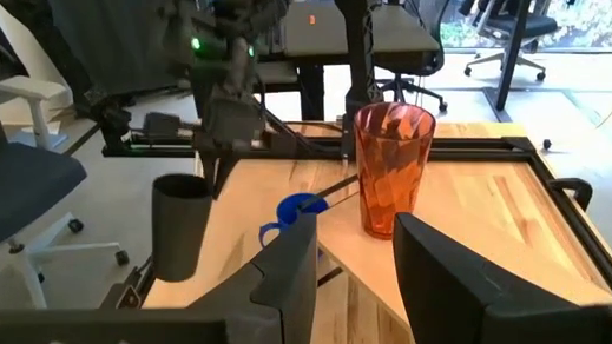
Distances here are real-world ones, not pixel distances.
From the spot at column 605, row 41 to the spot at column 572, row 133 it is 1.7 m.
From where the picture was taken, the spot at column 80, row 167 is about 1.5 m away.
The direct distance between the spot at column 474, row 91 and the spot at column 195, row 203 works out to 3.2 m.
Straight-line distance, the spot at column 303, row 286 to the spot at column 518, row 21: 3.3 m.
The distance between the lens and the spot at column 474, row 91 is 3.2 m.
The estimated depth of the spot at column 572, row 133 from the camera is 2.7 m.
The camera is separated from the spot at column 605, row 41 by 3.6 m.
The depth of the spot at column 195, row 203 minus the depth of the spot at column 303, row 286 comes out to 0.4 m.
